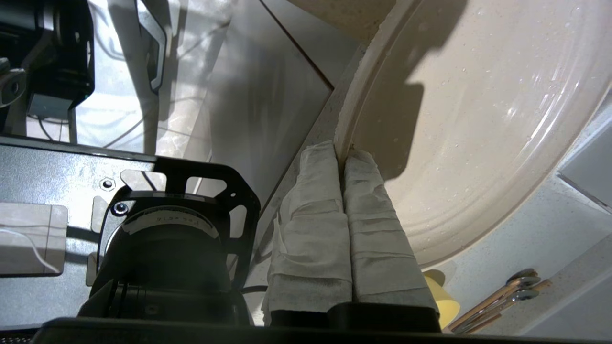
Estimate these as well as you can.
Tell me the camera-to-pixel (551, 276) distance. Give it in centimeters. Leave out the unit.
55.2
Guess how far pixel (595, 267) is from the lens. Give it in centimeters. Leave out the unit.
52.3
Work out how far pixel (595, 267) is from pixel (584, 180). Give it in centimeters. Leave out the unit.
41.4
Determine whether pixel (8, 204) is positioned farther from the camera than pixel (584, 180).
nope
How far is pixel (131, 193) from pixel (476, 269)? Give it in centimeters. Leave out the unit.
45.1
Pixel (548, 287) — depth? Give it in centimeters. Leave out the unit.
55.6
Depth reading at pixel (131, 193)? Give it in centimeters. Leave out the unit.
23.7
